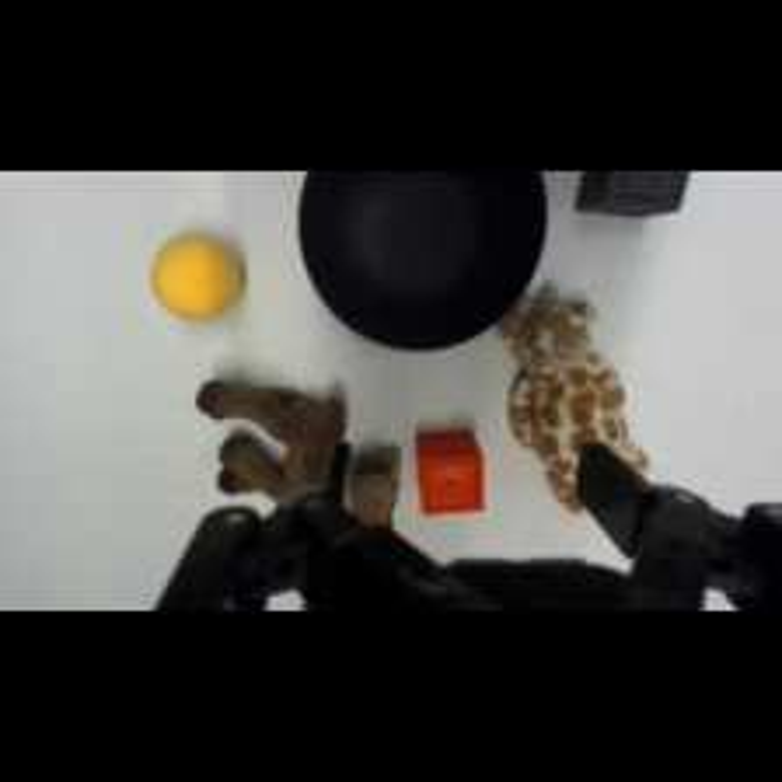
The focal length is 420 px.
**Looking at the picture, what's the actual width of the red cube at (x=448, y=473)? No need to be exact.**
0.06 meters.

**If I'm looking through this camera, how far away is the red cube at (x=448, y=473)? No need to be exact.**
0.38 meters.

**the depth at the black bowl at (x=424, y=253)? No need to be exact.**
0.36 meters.

**How far is the giraffe toy at (x=570, y=399) from where the picture was taken? No need to be exact.**
0.35 meters.

